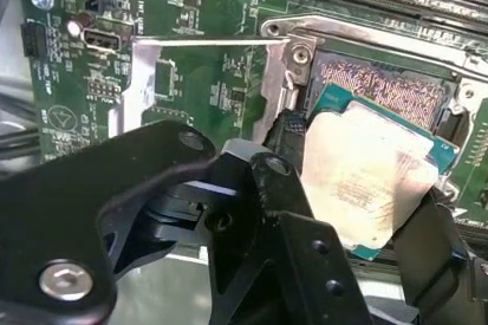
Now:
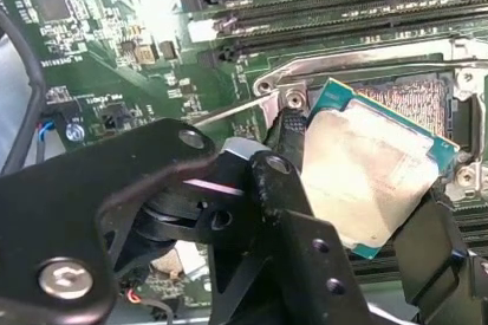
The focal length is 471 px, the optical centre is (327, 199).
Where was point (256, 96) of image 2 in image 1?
[262, 36]
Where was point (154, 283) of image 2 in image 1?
hidden
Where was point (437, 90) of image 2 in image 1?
[436, 96]
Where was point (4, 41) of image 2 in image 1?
out of view
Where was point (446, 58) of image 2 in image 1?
[455, 69]
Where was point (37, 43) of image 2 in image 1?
out of view
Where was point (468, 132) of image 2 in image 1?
hidden
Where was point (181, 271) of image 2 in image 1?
hidden
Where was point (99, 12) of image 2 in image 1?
out of view
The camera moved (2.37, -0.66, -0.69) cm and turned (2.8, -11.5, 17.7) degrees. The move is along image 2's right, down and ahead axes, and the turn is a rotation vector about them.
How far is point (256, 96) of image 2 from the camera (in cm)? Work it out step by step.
Same point in image 1: (262, 36)
Lens distortion: small
Corrected for the turn = (262, 36) rotated by (-2.8, 11.5, -17.7) degrees = (314, 76)
Parallax in x = 314 - 256 = 58 px
Pixels from centre = 314 - 327 = -13 px
Depth = (focal length × move right - pixels from centre × move ahead) / parallax = (471 × 2.37 - (-13) × (-0.69)) / 58 = (1116.27 - 8.97) / 58 = 1107.3 / 58 = 19.1 cm
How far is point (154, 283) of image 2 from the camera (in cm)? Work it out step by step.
Same point in image 1: hidden, so can't triangulate
Depth by eye ≈ 25.3 cm
